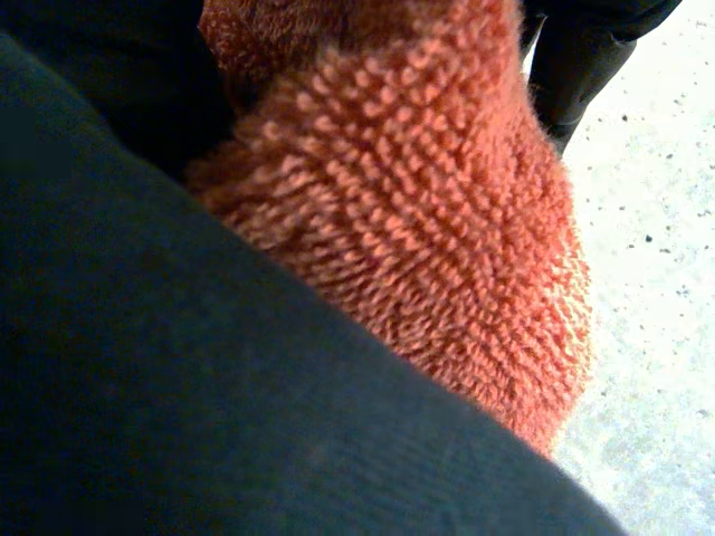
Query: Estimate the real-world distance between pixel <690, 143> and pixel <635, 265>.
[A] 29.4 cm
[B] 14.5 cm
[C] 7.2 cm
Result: B
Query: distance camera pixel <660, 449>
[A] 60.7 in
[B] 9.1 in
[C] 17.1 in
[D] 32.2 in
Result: C
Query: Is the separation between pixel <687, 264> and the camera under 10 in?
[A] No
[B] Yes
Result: A
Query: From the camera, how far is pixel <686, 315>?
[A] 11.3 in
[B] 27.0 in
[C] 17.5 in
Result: C
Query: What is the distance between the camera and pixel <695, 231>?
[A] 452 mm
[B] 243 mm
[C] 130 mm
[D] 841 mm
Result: A
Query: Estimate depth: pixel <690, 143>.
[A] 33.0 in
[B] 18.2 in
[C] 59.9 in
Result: B
